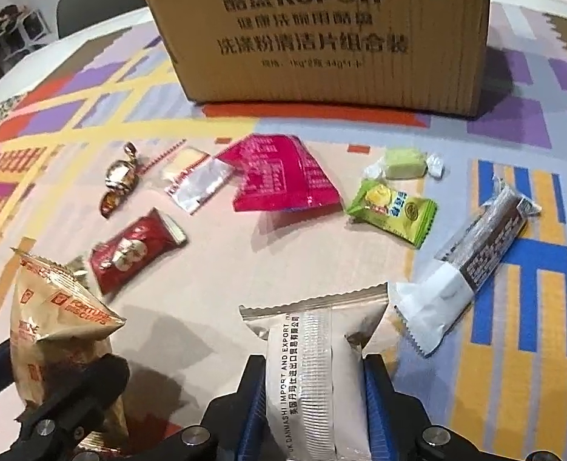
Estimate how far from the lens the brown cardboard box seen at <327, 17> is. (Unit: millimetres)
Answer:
199 millimetres
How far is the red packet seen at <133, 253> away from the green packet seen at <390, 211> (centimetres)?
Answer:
14.0 centimetres
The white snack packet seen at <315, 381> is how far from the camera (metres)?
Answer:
0.093 metres
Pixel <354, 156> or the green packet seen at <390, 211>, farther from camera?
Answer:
pixel <354, 156>
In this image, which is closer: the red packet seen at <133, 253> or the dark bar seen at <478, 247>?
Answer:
the dark bar
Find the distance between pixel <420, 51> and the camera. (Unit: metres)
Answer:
0.196 metres
